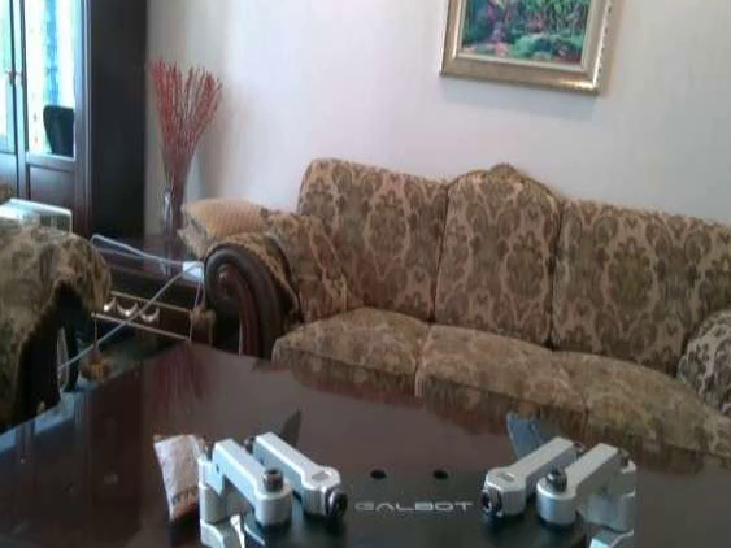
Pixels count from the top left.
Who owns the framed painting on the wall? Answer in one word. Unknown
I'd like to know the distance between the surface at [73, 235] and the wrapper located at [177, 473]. 1.0 metres
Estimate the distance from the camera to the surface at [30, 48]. 2.4 metres
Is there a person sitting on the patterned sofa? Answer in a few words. No, nobody is there.
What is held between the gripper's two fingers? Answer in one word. Nothing
